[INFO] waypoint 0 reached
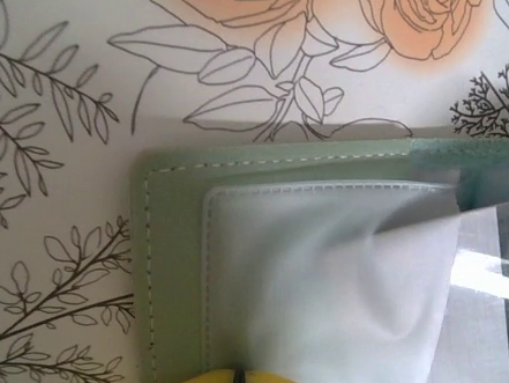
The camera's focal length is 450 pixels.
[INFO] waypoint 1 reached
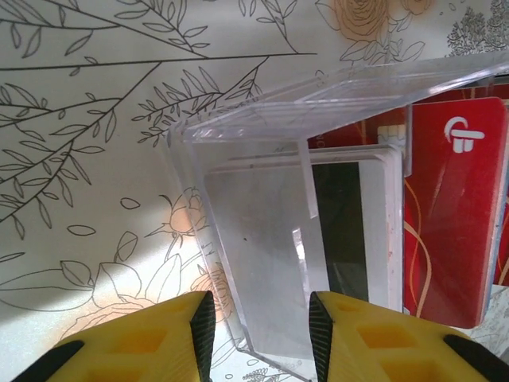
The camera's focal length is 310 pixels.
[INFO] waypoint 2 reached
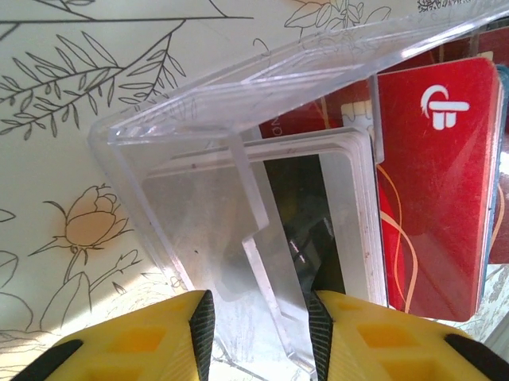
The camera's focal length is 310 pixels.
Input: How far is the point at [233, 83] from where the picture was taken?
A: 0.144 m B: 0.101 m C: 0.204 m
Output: B: 0.101 m
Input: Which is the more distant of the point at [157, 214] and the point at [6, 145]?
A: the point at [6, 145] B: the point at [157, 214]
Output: B: the point at [157, 214]
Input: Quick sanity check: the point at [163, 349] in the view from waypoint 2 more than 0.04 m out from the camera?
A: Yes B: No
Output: A: Yes
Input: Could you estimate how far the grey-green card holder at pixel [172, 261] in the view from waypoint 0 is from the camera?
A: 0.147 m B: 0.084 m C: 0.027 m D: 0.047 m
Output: B: 0.084 m
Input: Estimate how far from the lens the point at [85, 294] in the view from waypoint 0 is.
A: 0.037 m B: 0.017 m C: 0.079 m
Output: C: 0.079 m
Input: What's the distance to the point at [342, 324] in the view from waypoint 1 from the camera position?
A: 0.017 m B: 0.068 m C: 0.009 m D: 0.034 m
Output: B: 0.068 m
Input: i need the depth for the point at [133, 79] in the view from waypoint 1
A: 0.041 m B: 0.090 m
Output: B: 0.090 m
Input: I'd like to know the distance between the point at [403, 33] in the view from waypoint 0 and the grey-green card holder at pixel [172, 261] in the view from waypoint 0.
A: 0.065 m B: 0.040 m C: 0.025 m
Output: A: 0.065 m
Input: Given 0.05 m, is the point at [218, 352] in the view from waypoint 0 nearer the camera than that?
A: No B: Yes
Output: A: No
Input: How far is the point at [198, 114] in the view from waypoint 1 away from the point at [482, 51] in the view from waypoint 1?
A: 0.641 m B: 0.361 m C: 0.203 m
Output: C: 0.203 m
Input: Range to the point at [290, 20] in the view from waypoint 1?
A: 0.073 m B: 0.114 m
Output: B: 0.114 m
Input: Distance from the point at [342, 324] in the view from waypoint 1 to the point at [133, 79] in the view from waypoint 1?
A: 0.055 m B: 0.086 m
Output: B: 0.086 m
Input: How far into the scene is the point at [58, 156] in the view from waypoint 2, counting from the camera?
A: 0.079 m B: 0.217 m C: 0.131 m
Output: A: 0.079 m
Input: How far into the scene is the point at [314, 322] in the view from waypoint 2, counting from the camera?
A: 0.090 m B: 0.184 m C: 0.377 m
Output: A: 0.090 m
